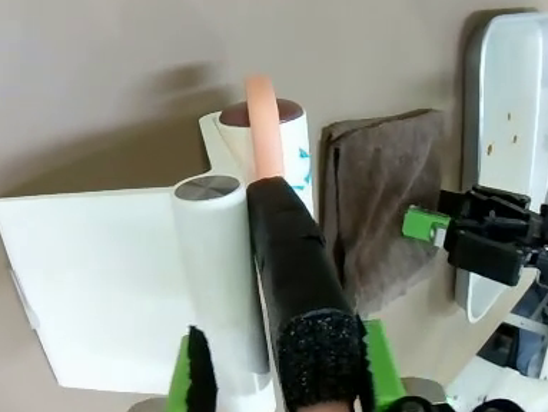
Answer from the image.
Q: How much distance separates the camera from the lint roller at (263, 163) in m? Reply in plain English.
A: Maybe 0.213 m.
Q: Quick check: how far is the point at (99, 129) from the point at (404, 19) in m? Reply in plain English.
A: roughly 0.272 m
Q: Tell me which of the point at (40, 40) and the point at (404, 19) is more distant from the lens. Reply in plain English.
A: the point at (404, 19)
Q: How far off is the point at (99, 129) from whoever took this picture in m? Reply in plain English.
A: It's 0.230 m away.
